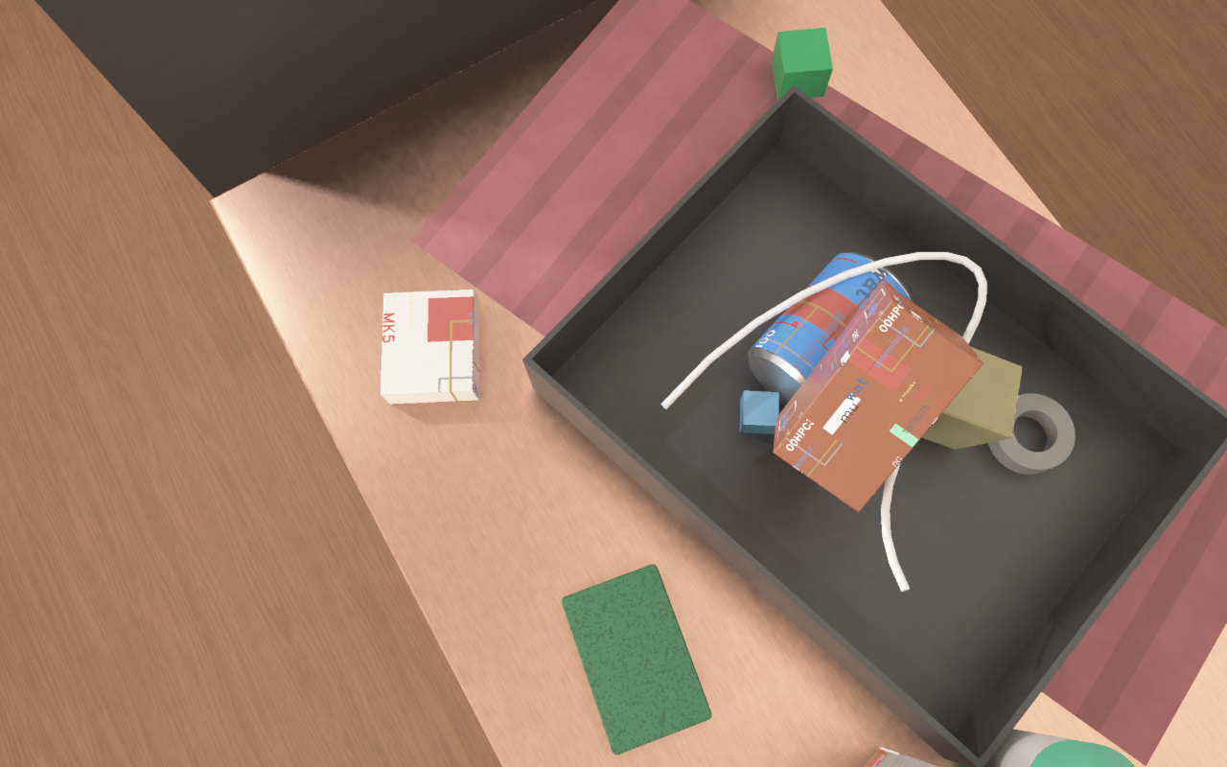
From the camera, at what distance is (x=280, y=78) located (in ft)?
2.692

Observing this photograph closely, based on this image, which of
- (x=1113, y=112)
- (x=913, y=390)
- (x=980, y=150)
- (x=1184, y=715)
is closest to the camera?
(x=913, y=390)

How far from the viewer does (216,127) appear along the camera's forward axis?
2.727ft

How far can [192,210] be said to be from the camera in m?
1.526

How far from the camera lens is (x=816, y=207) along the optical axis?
2.579 feet

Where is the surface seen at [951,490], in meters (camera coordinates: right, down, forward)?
(0.254, 0.080, 0.718)

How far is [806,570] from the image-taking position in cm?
70.4

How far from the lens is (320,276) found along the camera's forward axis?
2.568 feet

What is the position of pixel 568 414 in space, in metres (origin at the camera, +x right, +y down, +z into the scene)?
(-0.033, 0.023, 0.718)

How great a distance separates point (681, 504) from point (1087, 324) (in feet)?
1.058

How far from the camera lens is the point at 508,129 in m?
0.816

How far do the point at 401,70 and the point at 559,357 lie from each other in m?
0.355

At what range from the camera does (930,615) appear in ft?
2.275

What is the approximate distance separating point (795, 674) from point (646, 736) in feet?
0.392

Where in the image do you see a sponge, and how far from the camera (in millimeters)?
[636, 659], 660 millimeters

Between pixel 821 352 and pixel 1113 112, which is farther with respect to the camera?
pixel 1113 112

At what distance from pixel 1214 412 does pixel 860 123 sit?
35.0 centimetres

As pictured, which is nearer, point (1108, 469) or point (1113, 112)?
point (1108, 469)
